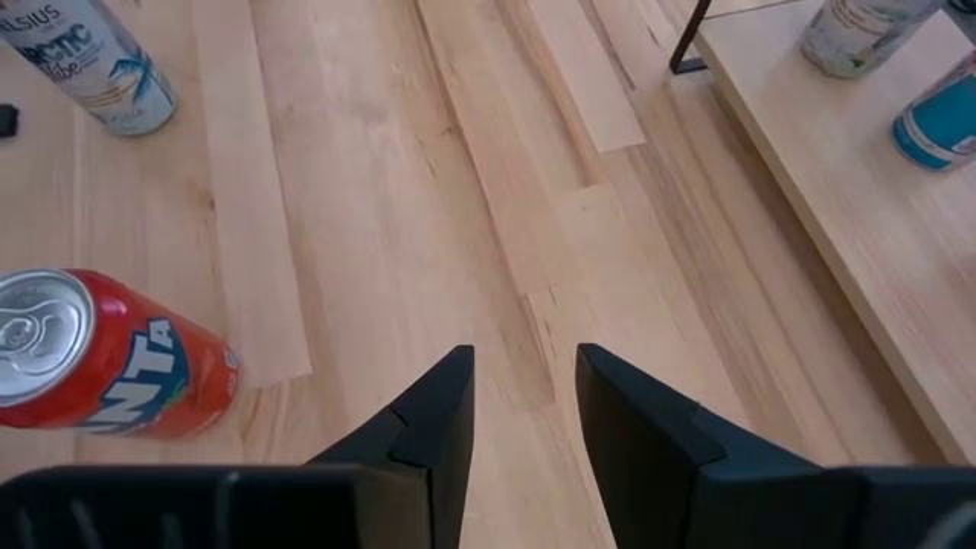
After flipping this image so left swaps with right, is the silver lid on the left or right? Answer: right
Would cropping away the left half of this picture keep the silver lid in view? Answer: no
